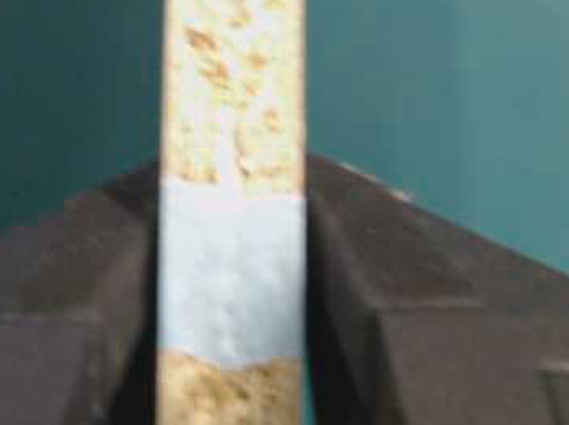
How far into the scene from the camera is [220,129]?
11.9 cm

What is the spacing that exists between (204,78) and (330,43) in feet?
0.280

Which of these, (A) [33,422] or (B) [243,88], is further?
(B) [243,88]

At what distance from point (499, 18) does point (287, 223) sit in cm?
9.1

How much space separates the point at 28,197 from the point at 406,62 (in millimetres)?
83

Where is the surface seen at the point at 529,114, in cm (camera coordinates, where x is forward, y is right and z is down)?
(19.1, 4.4, -1.8)

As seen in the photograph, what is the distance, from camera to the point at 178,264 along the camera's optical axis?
4.60 inches

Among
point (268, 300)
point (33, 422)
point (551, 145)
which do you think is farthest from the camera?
point (551, 145)

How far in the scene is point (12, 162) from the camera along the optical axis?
8.48 inches

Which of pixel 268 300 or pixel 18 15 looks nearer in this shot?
pixel 268 300

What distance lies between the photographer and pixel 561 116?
0.622 feet

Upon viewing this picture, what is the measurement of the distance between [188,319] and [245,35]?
33mm

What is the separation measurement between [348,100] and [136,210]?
94 millimetres

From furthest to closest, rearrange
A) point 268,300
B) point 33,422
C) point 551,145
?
point 551,145 > point 268,300 > point 33,422

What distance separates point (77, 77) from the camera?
21.1 cm

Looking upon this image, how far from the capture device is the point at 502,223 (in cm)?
19.3

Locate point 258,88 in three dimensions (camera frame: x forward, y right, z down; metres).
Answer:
(0.119, -0.003, -0.014)

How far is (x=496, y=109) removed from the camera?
19.3cm

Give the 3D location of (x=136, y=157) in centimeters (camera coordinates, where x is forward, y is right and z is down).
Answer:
(20.8, -3.0, -1.1)

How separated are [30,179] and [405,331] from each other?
0.149 meters

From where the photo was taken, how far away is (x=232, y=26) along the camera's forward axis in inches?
4.71

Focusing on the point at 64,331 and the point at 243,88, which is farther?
the point at 243,88

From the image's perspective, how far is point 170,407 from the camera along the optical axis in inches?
4.58
